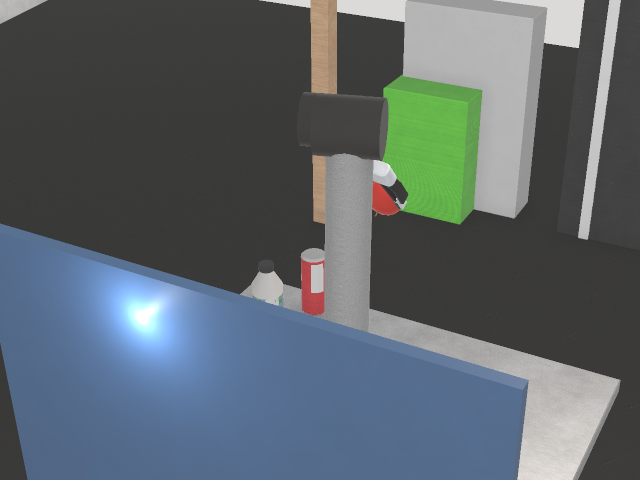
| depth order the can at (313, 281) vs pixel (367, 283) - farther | The can at (313, 281) |
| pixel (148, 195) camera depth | 4.45 meters |
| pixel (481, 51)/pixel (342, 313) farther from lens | Pixel (481, 51) |
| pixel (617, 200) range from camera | 3.93 meters |
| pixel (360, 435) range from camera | 1.25 meters |
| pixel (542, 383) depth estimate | 1.87 meters |
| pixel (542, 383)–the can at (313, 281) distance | 0.49 meters |
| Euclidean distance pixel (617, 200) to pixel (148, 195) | 1.97 meters |
